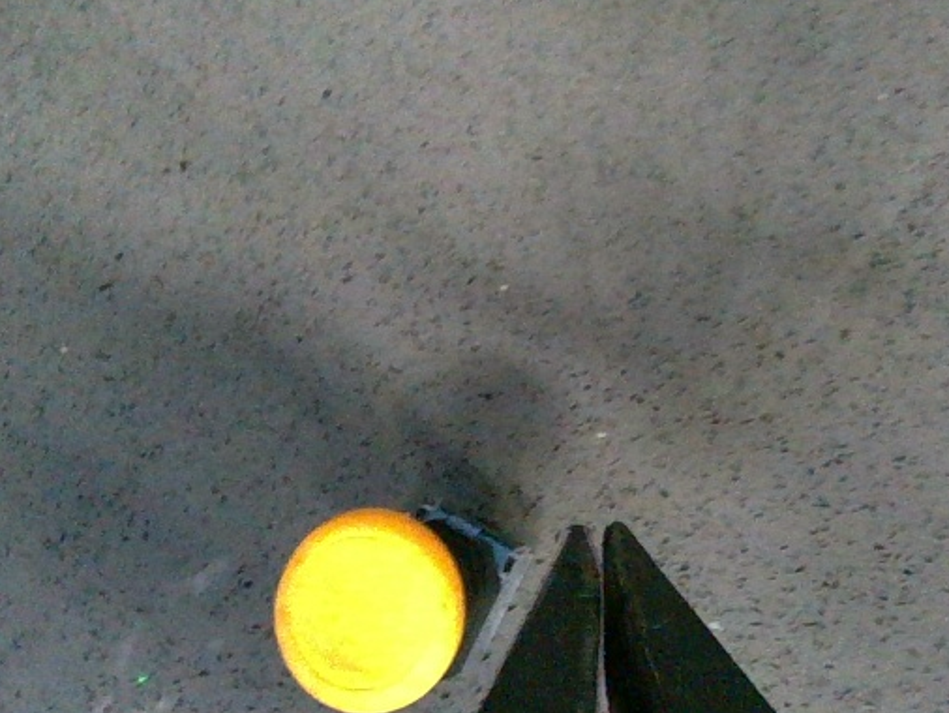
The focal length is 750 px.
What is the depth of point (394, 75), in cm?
23.7
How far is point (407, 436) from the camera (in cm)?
21.5
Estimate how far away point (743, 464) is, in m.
0.198
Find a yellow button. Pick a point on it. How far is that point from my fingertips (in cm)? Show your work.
Where the fingertips would meet: at (597, 546), depth ≈ 10.0 cm
Yellow button: at (370, 595), depth ≈ 13.0 cm
Ahead = object depth − fingertip depth = 13.0 − 10.0 = 3.0 cm
Right of the fingertips ≈ -3.7 cm
Down from the fingertips ≈ 1.5 cm
Distance = √(ahead² + right² + down²) = √(3.0² + (-3.7)² + 1.5²) = 5.0 cm
